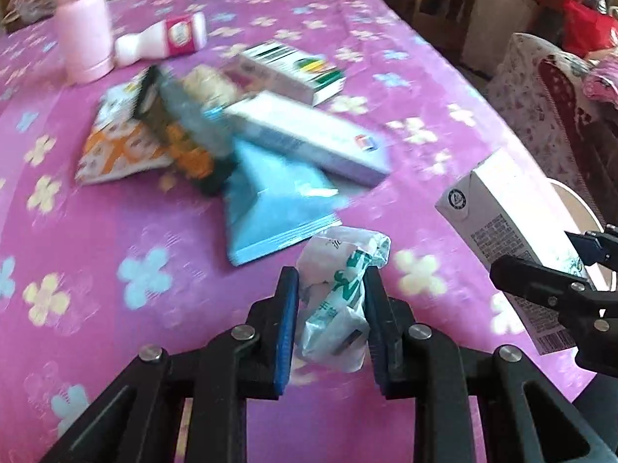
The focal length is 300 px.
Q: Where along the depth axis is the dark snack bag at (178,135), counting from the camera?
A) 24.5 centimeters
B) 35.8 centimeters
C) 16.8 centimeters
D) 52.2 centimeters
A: C) 16.8 centimeters
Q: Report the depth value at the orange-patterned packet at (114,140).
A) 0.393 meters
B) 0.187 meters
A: B) 0.187 meters
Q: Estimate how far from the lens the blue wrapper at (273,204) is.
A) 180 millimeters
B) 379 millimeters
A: A) 180 millimeters
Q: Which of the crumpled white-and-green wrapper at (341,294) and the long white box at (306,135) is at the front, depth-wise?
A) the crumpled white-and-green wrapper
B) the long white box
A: A) the crumpled white-and-green wrapper
